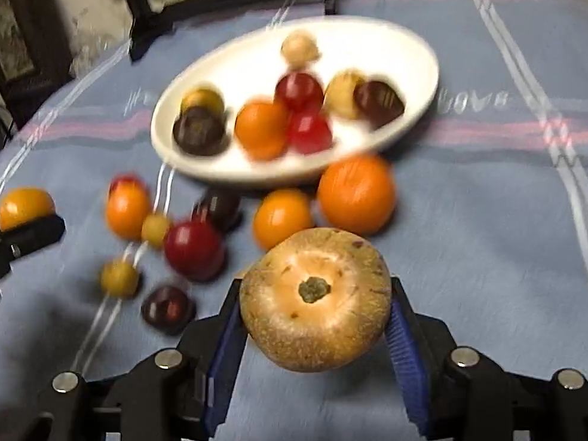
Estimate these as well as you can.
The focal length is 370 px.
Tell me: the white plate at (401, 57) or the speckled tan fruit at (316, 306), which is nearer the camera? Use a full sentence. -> Out of the white plate at (401, 57) and the speckled tan fruit at (316, 306), closest to the camera is the speckled tan fruit.
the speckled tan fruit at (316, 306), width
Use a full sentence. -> In reality, the speckled tan fruit at (316, 306) is 45 mm wide.
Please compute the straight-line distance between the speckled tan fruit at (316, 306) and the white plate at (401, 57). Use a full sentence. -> Going straight from the speckled tan fruit at (316, 306) to the white plate at (401, 57) covers 291 mm.
